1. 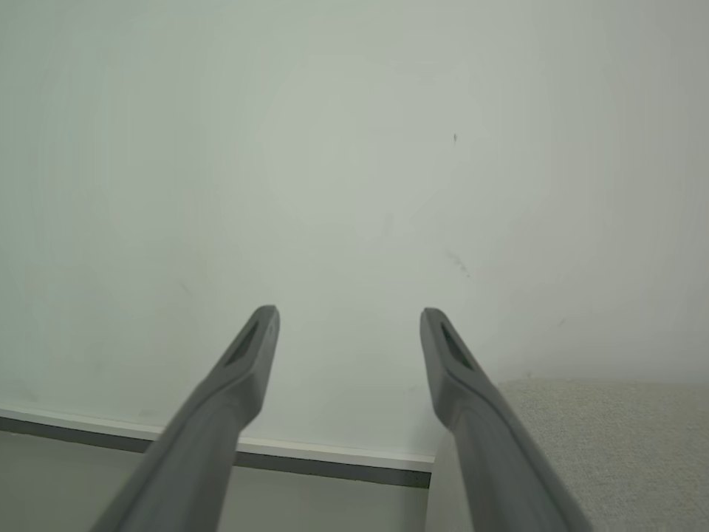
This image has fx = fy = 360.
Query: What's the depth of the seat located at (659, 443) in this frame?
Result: About 280 millimeters
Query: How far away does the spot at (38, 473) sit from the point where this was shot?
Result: About 626 millimeters
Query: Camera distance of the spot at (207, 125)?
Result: About 497 millimeters
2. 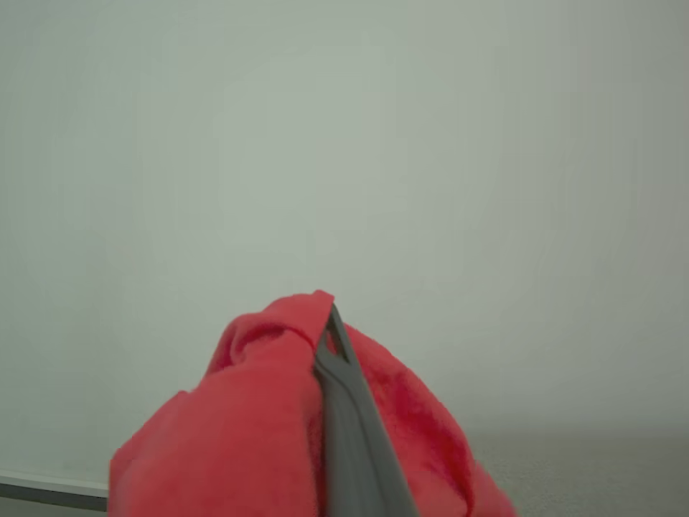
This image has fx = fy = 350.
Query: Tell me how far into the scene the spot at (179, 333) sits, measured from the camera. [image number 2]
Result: About 567 millimeters
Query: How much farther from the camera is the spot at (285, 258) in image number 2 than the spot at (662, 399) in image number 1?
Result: 211 millimeters
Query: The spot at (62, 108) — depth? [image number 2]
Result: About 511 millimeters
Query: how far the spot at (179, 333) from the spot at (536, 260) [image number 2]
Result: About 586 millimeters
